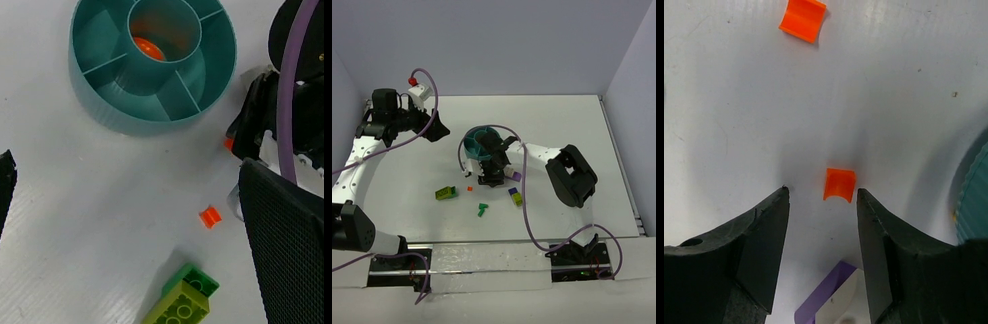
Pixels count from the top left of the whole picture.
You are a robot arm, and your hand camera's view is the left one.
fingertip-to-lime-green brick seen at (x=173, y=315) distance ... 10.1 in.
